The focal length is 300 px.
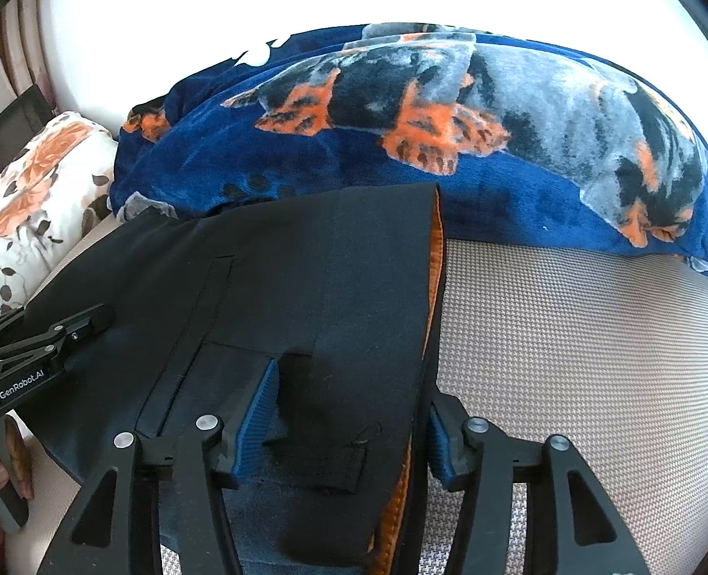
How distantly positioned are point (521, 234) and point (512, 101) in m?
0.090

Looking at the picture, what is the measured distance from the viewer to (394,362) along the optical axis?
10.2 centimetres

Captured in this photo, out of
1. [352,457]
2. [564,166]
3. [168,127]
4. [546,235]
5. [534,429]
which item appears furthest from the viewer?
[168,127]

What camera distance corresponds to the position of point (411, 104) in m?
0.163

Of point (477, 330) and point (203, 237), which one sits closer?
point (477, 330)

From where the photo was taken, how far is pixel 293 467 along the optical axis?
8.7 cm

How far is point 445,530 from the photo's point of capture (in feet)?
0.274

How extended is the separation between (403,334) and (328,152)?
145mm

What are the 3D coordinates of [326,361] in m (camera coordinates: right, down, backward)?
(-0.011, 0.028, -0.113)

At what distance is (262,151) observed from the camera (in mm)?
208

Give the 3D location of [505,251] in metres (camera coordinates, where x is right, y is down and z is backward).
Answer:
(0.107, -0.026, -0.191)

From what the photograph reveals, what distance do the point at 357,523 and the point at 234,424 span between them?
0.048 metres

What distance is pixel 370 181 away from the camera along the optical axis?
192mm

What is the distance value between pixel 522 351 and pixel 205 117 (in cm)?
30.6

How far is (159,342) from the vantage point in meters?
0.140

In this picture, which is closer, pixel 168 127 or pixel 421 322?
pixel 421 322

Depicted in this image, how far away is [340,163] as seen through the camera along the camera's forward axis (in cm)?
19.3

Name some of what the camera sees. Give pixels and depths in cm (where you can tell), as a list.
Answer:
- orange inner waistband (435, 235)
- pants (306, 273): 14.1 cm
